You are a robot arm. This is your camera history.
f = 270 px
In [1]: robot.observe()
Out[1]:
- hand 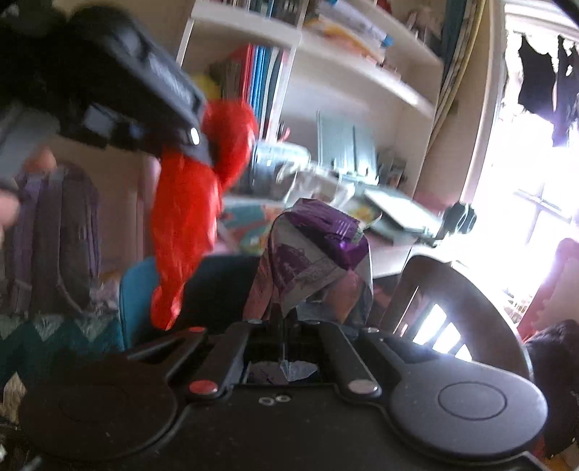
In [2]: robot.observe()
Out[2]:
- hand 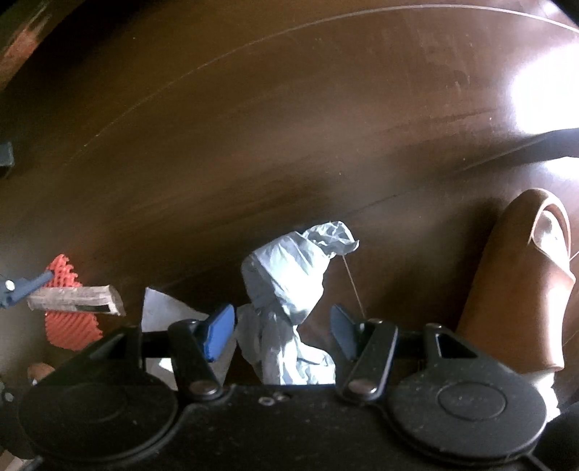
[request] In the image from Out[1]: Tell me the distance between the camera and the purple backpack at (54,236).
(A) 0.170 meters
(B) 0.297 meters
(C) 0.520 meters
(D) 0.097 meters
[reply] C
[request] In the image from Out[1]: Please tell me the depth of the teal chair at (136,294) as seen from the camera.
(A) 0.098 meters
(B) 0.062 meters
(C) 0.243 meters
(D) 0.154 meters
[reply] C
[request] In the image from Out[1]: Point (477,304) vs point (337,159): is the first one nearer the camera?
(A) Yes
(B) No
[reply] A
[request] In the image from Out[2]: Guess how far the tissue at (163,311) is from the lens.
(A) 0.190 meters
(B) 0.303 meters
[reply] A
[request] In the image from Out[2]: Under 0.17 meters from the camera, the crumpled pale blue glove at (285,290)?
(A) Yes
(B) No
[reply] A
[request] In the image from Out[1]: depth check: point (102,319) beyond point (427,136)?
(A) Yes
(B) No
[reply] B
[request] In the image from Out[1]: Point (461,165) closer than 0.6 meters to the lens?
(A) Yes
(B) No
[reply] B
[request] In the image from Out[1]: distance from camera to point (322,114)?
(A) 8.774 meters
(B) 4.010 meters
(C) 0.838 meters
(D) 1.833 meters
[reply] C
